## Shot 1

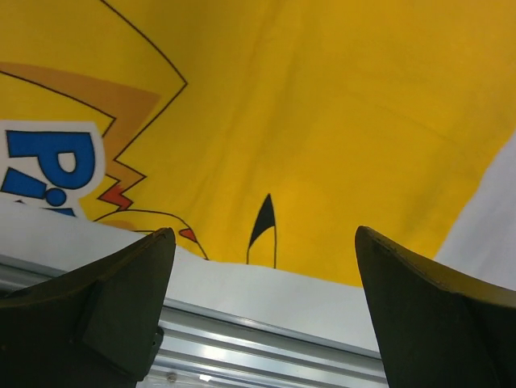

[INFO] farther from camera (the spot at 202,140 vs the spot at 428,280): spot at 202,140
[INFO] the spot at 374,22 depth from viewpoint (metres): 0.265
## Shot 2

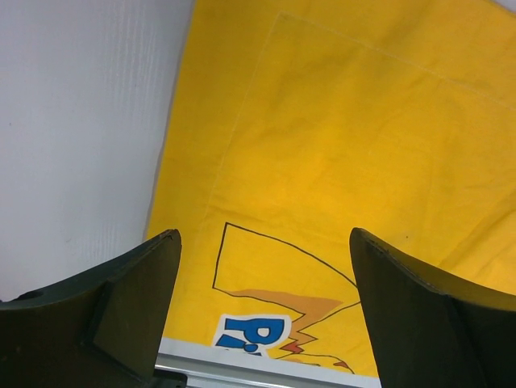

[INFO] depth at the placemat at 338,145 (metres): 0.222
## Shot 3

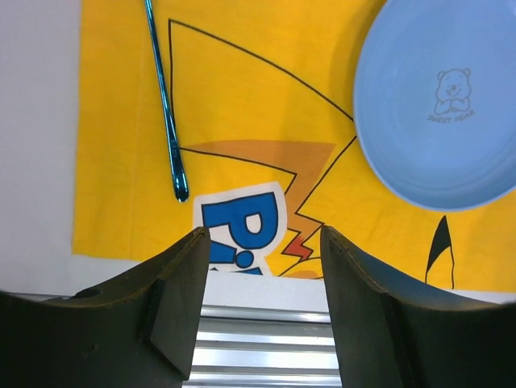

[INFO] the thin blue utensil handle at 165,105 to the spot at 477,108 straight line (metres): 0.267
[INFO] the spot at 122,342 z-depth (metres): 0.061
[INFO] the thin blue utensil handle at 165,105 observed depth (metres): 0.241
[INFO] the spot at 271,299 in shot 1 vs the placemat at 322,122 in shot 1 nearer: placemat at 322,122 in shot 1
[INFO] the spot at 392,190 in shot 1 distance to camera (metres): 0.327
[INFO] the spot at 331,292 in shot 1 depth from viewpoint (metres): 0.366
